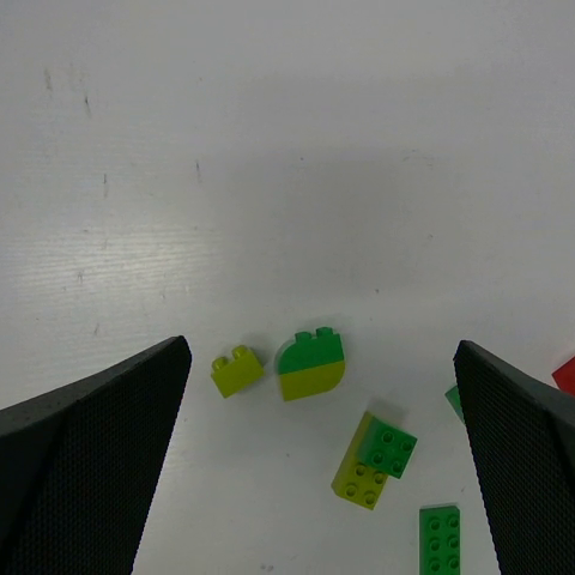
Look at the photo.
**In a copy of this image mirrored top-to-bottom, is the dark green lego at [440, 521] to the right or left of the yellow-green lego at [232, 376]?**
right

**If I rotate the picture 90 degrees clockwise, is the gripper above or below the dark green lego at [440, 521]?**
above

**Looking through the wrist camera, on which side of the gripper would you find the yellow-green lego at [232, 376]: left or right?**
left

